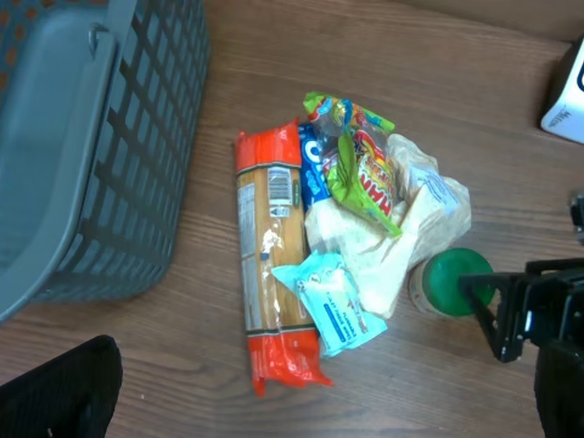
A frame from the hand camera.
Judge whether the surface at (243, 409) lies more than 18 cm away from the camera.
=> yes
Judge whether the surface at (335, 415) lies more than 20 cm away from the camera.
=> yes
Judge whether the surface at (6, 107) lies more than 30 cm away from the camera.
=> yes
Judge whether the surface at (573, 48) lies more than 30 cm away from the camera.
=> yes
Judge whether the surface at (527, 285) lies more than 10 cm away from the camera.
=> yes
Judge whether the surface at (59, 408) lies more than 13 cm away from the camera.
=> no
